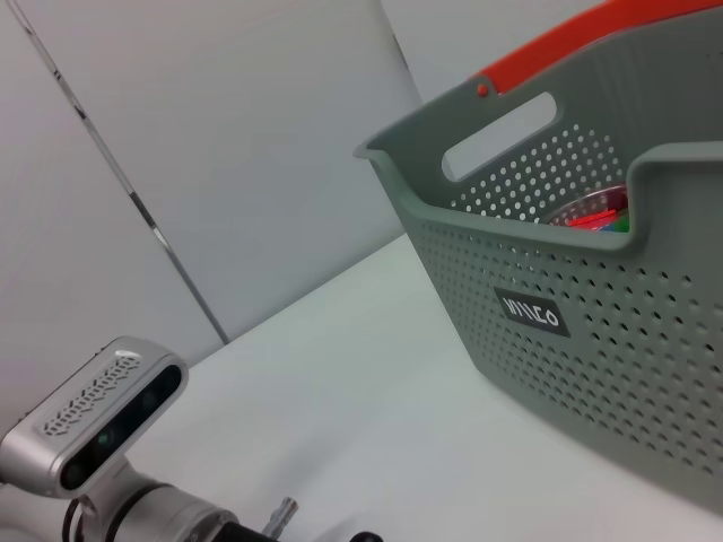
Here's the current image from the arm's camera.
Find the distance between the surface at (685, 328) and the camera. 26.0 cm
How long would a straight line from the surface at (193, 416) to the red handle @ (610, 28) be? 53.1 cm
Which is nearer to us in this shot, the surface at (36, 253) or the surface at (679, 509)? the surface at (679, 509)
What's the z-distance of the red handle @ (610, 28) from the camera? 52.0 cm
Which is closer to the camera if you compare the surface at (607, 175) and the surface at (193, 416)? the surface at (607, 175)
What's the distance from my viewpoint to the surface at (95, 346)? 83.4 cm
